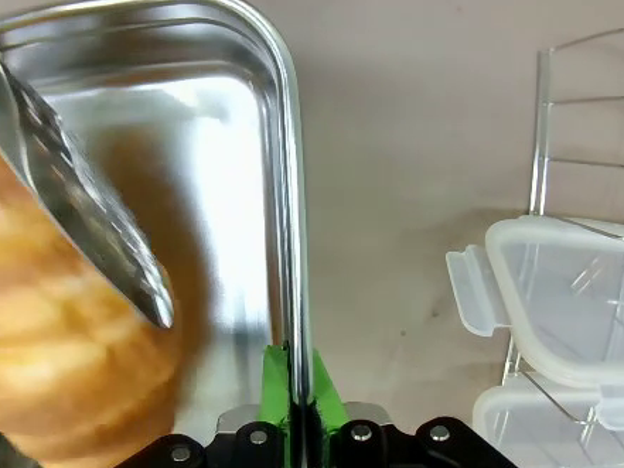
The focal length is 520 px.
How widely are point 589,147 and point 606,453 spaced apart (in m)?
0.234

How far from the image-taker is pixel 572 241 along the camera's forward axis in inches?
12.22

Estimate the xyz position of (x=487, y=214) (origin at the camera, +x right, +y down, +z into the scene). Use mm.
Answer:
(111, -12, 314)

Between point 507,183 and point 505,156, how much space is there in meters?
0.017

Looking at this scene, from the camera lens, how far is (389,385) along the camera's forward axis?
1.122 ft

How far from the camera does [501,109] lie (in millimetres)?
301

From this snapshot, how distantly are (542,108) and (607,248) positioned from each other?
0.337 ft

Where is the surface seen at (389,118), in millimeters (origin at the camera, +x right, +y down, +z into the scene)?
(49, -71, 310)

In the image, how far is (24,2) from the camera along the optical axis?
1.045ft

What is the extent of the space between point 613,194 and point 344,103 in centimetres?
18.8

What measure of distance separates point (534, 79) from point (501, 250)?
0.357 ft

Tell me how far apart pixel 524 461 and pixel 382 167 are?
0.800ft

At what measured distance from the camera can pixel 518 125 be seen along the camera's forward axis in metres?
0.302

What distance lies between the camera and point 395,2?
0.296 m

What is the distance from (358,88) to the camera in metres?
0.308

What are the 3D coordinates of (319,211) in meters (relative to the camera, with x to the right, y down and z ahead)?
(0.005, -0.014, 0.326)

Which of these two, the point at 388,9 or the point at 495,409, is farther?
the point at 495,409

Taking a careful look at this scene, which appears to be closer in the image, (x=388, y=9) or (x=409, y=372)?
(x=388, y=9)

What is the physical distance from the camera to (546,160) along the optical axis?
304 millimetres

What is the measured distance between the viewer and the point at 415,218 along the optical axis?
0.320 m
